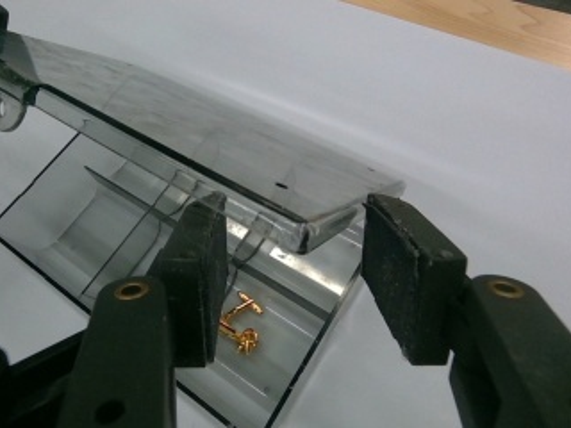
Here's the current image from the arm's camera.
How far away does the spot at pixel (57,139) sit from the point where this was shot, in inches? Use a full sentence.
The scene depth at the spot at pixel (57,139) is 11.4 inches.
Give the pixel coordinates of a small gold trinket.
(248,341)
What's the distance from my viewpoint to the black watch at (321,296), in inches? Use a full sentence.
I can't see the black watch here.
